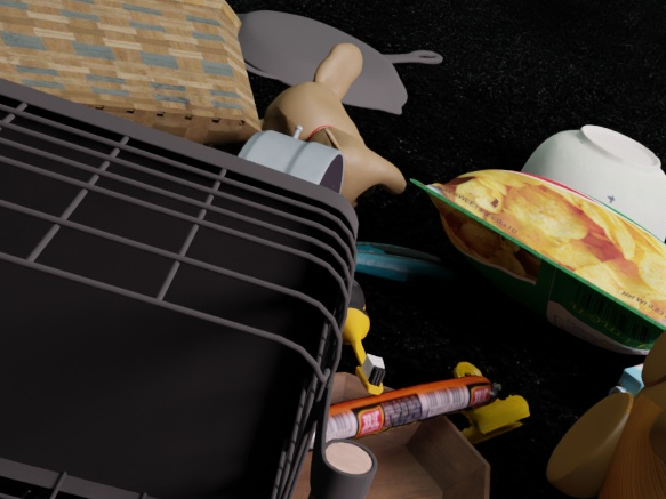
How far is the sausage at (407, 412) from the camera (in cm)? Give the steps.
Edges: (325, 426), (492, 386)
True span ≈ 8.6 cm
Span in pixels = √((492 - 325)² + (426 - 386)²) = 172 px
Focal length ≈ 1050 px
Depth = focal length × true span / span in pixels = 1050 × 8.6 / 172 = 52.5 cm
